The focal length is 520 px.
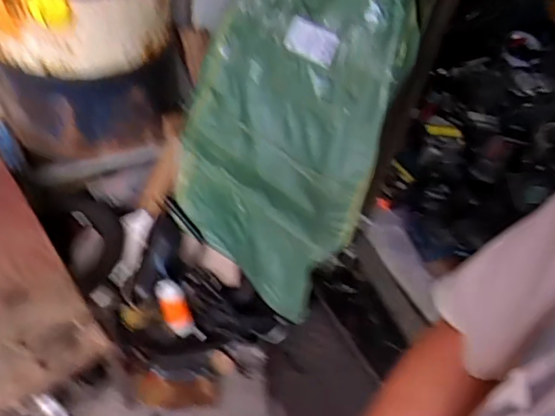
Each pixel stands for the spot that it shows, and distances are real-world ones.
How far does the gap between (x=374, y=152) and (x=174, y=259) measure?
782 millimetres

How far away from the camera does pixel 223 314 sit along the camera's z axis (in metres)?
1.528

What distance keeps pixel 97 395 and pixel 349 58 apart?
3.508ft

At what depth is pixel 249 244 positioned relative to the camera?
1.486m

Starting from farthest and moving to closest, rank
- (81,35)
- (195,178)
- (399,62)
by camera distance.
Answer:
(195,178), (81,35), (399,62)

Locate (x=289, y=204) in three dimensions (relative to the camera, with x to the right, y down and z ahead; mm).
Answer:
(33, -9, 1347)

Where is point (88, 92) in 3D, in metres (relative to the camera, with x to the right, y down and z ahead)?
(-0.540, -0.333, 1.504)

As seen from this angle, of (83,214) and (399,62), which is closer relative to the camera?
(399,62)

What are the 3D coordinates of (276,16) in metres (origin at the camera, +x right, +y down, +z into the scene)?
(-0.001, -0.480, 1.289)

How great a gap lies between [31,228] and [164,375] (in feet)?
1.714

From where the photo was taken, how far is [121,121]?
5.303 feet

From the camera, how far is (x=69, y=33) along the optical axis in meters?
1.355

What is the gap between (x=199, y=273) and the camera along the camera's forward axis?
5.245ft

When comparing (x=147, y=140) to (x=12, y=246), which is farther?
(x=147, y=140)

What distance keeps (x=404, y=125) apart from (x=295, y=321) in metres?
0.686

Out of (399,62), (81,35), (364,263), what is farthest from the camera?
(364,263)

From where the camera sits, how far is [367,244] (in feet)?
5.573

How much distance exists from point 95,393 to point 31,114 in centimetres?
82.0

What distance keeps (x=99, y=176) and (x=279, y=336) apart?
77.5cm

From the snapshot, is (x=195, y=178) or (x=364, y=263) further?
(x=364, y=263)

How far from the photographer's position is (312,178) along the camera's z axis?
51.53 inches

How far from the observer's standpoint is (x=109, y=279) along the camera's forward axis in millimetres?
1566

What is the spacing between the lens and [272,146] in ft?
4.297
